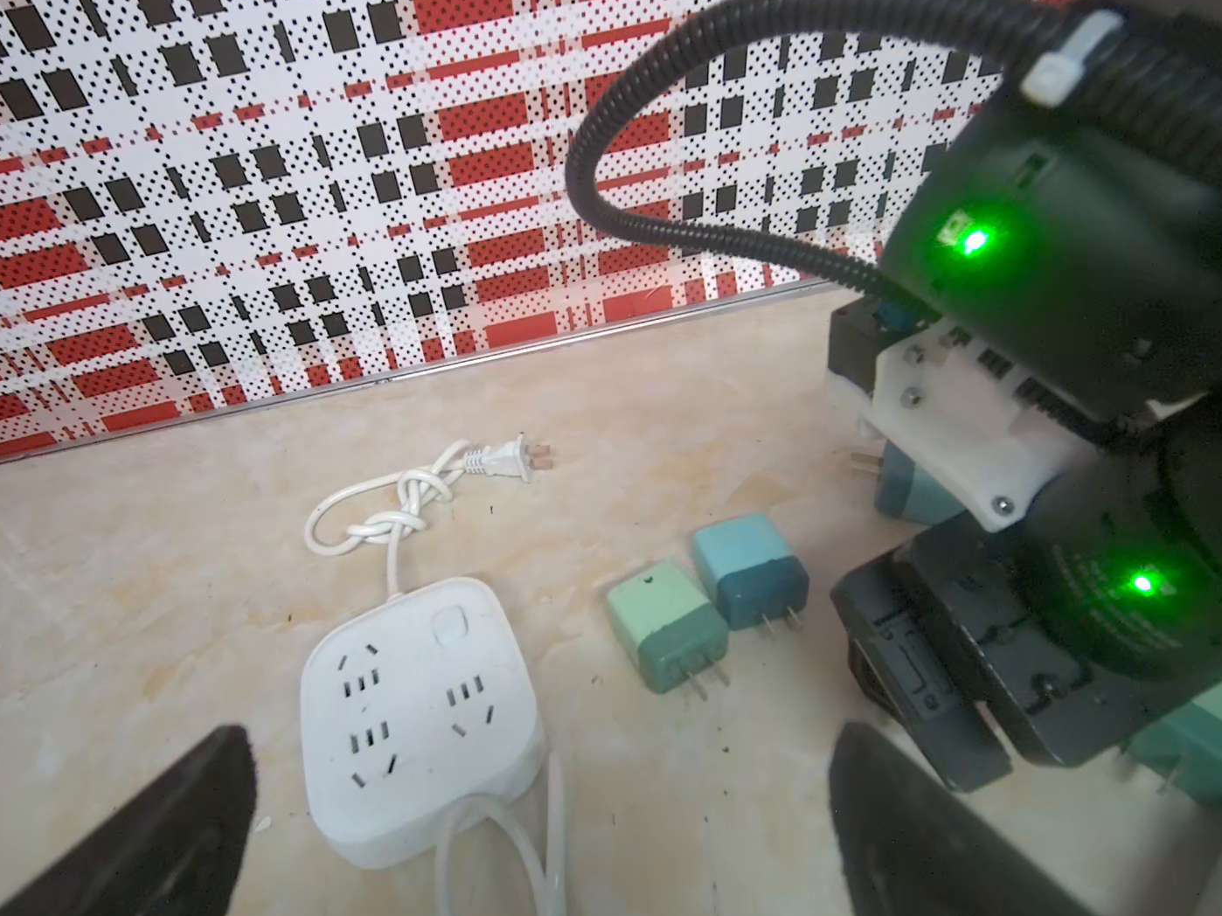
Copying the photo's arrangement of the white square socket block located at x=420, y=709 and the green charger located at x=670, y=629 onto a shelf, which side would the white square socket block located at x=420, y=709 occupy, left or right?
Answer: Left.
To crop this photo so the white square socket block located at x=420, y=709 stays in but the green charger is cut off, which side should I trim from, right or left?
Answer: Right.
